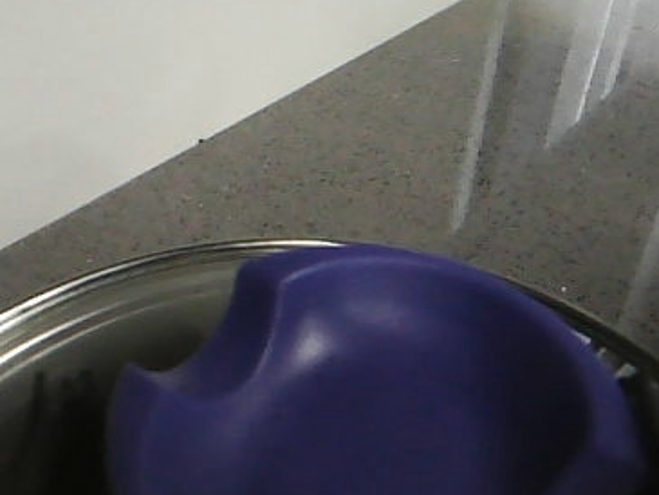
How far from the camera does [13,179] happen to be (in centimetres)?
40.2

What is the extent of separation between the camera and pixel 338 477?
107 mm

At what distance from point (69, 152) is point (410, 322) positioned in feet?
1.088

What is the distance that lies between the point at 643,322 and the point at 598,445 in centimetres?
33.8

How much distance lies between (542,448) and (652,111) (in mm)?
513

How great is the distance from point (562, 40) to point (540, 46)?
2.1 centimetres

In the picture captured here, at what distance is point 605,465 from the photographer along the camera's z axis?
3.86 inches

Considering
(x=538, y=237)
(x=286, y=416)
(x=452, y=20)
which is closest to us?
(x=286, y=416)

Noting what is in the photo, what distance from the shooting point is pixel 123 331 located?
0.189m

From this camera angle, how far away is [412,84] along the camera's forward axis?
57.7 centimetres

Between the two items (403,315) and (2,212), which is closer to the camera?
(403,315)

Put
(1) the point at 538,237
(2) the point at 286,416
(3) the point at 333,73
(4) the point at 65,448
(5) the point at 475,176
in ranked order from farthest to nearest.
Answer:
(3) the point at 333,73 → (5) the point at 475,176 → (1) the point at 538,237 → (2) the point at 286,416 → (4) the point at 65,448

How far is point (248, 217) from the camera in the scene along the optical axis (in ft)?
1.491

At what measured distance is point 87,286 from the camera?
0.631ft

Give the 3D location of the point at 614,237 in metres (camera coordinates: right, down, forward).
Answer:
(0.150, -0.005, 0.467)

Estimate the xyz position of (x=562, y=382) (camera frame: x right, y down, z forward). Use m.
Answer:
(0.030, 0.017, 0.115)

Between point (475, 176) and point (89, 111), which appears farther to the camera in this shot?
point (475, 176)

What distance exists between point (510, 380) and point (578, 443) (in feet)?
0.048

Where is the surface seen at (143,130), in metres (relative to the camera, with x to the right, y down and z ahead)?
(-0.096, -0.060, 0.457)

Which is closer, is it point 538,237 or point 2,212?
point 2,212

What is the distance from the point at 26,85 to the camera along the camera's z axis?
1.249ft

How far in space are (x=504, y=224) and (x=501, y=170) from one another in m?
0.051

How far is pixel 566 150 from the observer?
0.531 metres
